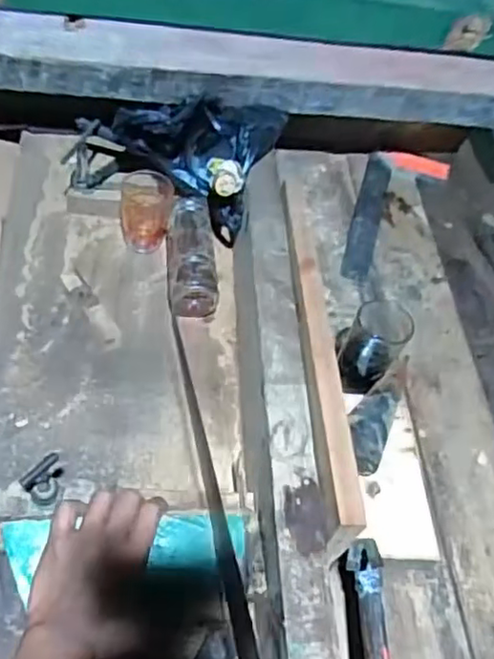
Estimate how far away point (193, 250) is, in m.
0.78
